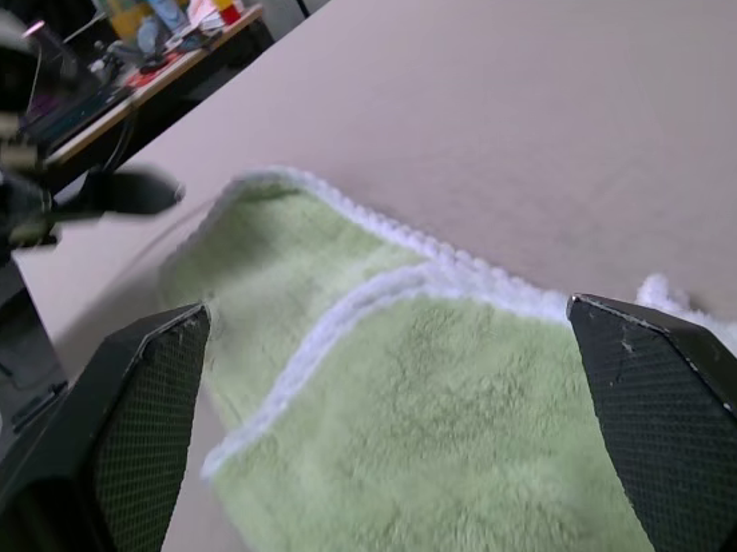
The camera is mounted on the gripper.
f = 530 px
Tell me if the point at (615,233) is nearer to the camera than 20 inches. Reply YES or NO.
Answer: YES.
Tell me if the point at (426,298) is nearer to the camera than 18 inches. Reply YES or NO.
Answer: YES.
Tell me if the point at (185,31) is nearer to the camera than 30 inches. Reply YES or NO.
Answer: NO.
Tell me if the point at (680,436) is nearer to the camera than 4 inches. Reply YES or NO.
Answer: YES.
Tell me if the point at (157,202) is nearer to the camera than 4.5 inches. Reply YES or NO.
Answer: NO.
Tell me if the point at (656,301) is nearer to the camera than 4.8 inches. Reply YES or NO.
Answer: NO.
